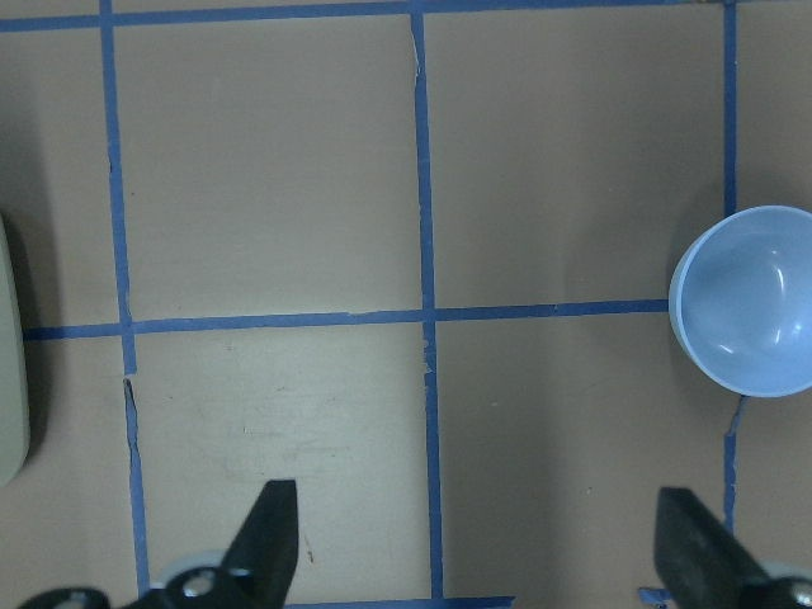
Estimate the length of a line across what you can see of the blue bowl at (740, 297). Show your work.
True size ≈ 12.9 cm
Edge pixels: (740, 212), (740, 392)
Apparent size = 392 - 212 = 180 px
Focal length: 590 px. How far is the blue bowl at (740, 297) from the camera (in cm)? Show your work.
Distance = focal length · true size / apparent size = 590 · 12.9 / 180 = 42.3 cm
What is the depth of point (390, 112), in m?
0.458
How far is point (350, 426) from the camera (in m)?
0.475
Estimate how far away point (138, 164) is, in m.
0.462
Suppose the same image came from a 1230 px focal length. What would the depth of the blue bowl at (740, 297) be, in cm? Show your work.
Distance = focal length · true size / apparent size = 1230 · 12.9 / 180 = 88.2 cm
